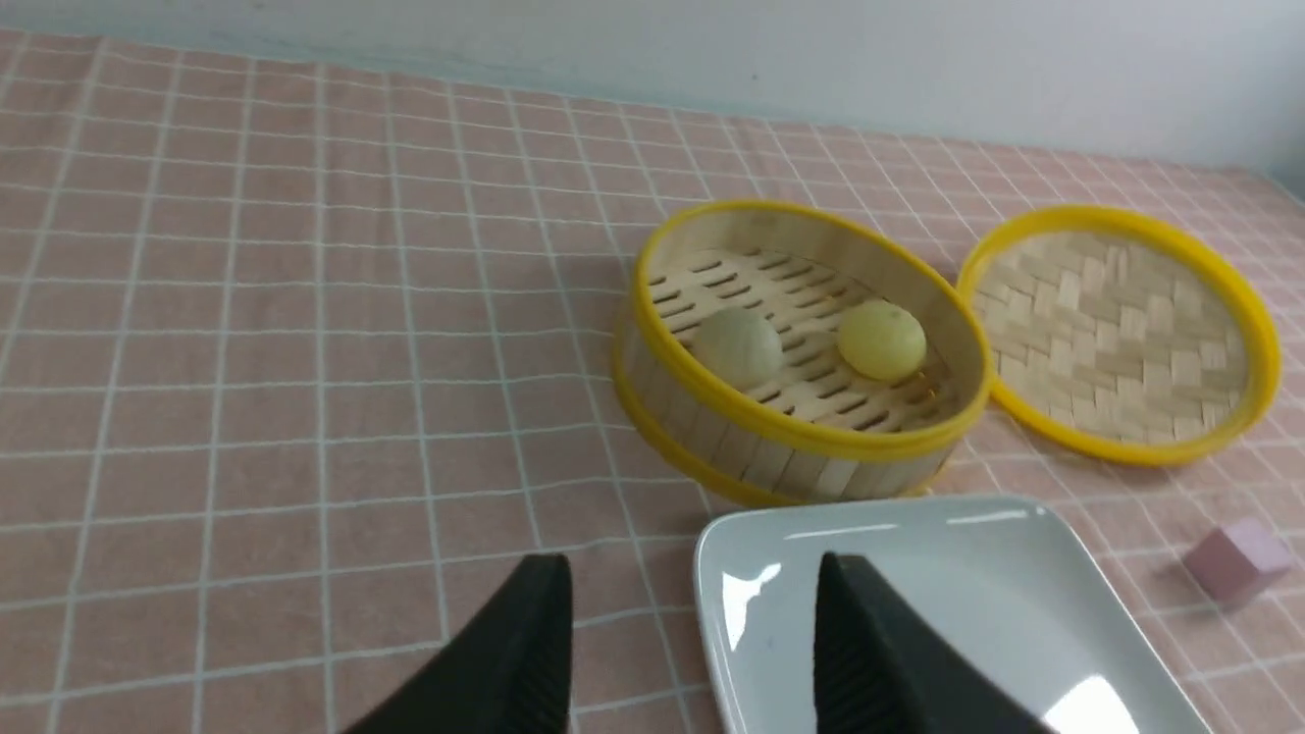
farther object (the lid at (1126, 322) | the pink cube at (1239, 559)) - the lid
breadth of the pink cube at (1239, 559) - 2 in
